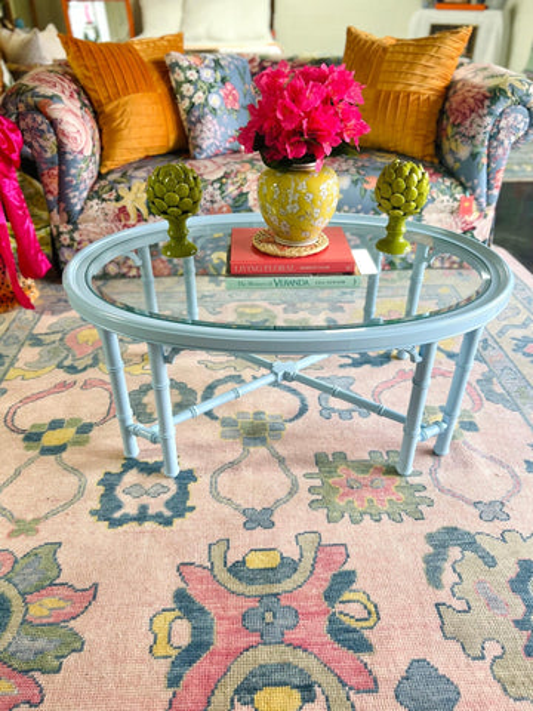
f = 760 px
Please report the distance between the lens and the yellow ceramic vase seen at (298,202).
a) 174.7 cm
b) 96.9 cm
a
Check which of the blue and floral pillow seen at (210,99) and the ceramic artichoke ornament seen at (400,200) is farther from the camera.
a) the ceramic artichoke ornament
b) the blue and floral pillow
b
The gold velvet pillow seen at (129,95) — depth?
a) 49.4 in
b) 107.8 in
b
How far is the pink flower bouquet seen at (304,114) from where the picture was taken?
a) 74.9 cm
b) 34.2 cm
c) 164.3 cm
c
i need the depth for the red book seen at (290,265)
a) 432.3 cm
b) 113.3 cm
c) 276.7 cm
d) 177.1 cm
d
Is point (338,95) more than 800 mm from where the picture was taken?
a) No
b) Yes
b
